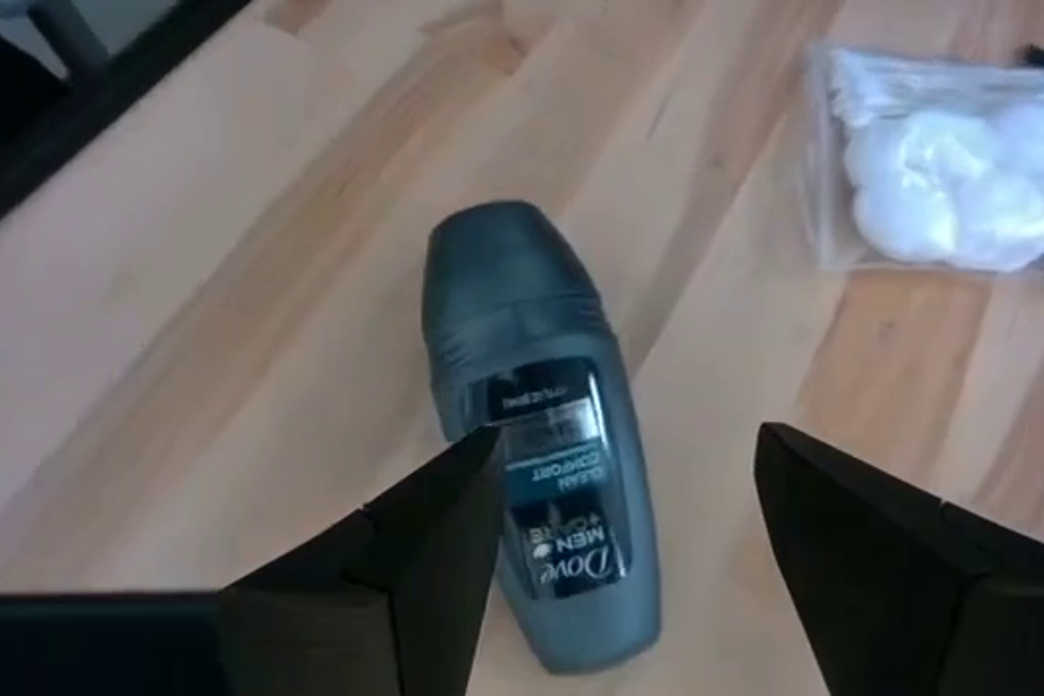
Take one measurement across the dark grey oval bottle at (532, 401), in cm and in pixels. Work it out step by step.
Physical span ≈ 11.0 cm
Edge pixels: (489, 204), (593, 670)
Span in pixels = √((593 − 489)² + (670 − 204)²) = 477 px
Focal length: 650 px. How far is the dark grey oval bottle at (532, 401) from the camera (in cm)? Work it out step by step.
Depth = focal length × physical span ÷ span in pixels = 650 × 11.0 ÷ 477 = 15.0 cm
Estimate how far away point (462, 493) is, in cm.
8.0
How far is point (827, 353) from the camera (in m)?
0.193
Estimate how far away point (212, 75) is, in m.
0.217
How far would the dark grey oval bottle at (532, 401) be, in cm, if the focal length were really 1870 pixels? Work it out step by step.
Depth = focal length × physical span ÷ span in pixels = 1870 × 11.0 ÷ 477 = 43.1 cm
